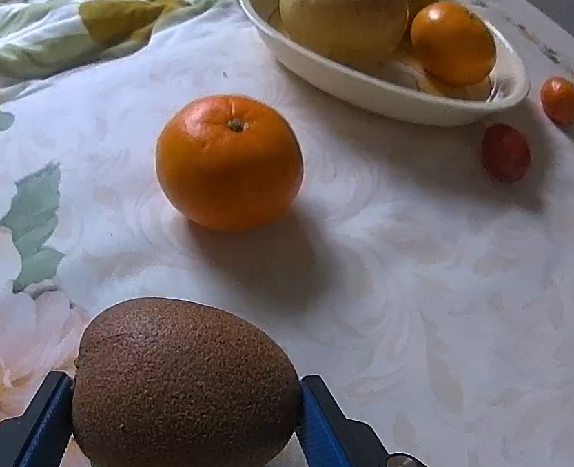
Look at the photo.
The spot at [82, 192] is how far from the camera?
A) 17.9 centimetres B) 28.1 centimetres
A) 17.9 centimetres
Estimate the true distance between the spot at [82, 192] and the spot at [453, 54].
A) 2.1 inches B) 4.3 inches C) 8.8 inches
C) 8.8 inches
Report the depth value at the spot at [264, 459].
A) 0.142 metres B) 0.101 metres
B) 0.101 metres
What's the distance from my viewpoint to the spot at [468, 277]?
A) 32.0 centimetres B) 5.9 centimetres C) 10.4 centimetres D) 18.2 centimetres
D) 18.2 centimetres
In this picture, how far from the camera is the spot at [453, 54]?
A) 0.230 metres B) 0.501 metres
A) 0.230 metres
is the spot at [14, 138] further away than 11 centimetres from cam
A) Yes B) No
A) Yes
